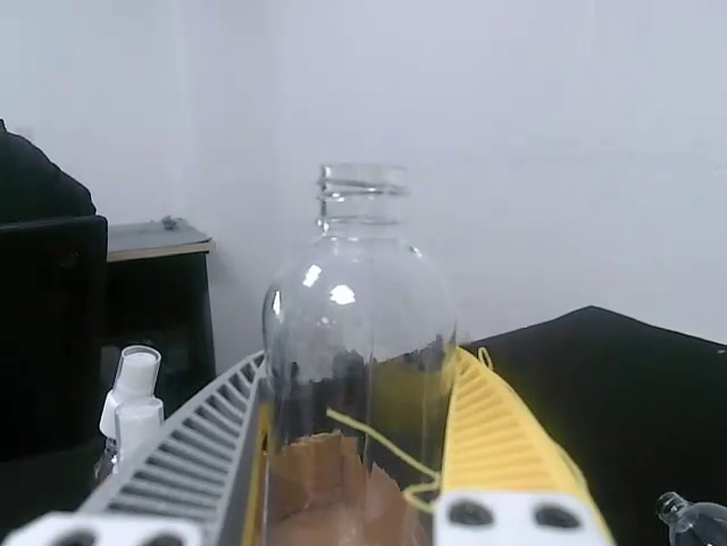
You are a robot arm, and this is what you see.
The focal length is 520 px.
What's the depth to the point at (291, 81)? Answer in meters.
1.252
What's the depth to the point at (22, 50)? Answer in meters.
1.535
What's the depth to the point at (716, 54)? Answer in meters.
0.549
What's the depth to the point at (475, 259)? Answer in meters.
0.874
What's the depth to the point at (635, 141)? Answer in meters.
0.632
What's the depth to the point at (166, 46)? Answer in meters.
1.585
